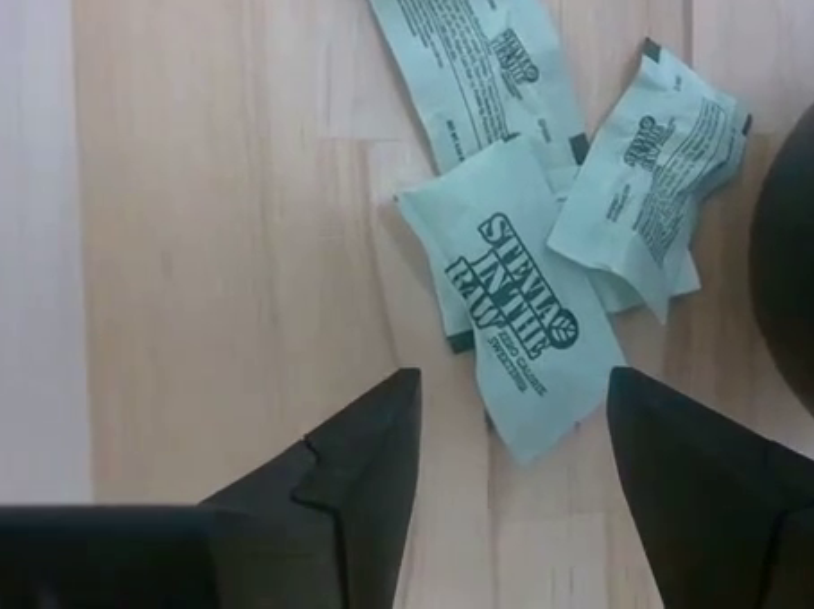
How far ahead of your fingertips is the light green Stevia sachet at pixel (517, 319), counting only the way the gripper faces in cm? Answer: Approx. 1.8 cm.
